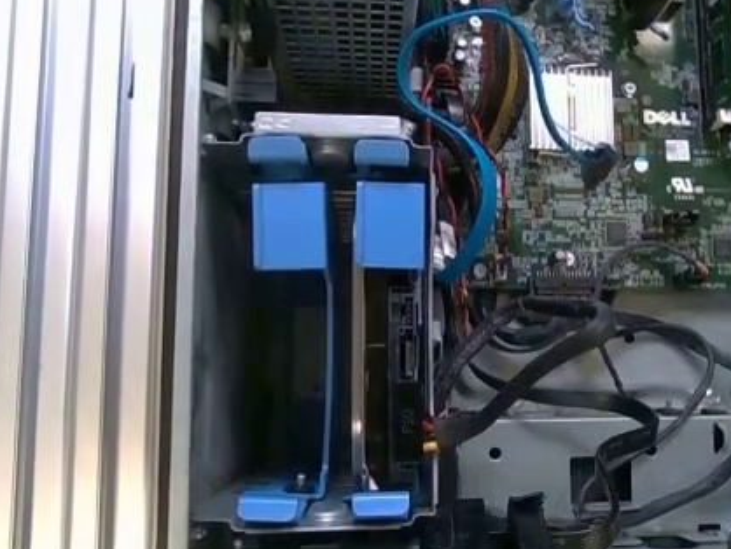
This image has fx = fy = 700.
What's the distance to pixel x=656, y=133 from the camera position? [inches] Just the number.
14.1
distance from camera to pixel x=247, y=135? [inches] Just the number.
8.4
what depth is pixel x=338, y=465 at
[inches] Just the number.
9.0
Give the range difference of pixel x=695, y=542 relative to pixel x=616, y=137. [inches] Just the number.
-4.7
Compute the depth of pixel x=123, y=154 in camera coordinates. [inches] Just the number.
14.6
